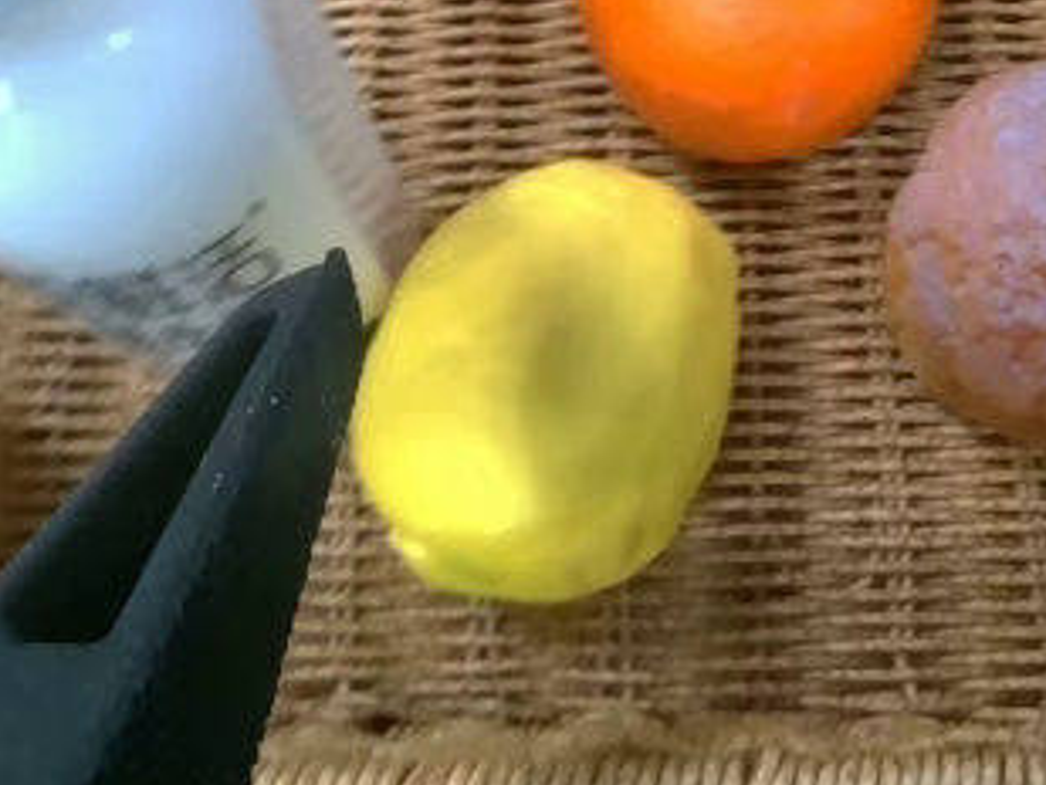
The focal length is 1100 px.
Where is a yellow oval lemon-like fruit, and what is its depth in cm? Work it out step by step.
Location: (550, 363)
Endpoints: (483, 598), (613, 167)
Size in the image = sqrt((613 - 483)^2 + (598 - 167)^2) = 450 px
True size: about 7.5 cm
Depth = focal length * true size / size in the image = 1100 * 7.5 / 450 = 18.3 cm
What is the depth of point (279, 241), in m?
0.15
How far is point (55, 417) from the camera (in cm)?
23.0
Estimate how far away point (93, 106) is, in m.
0.11
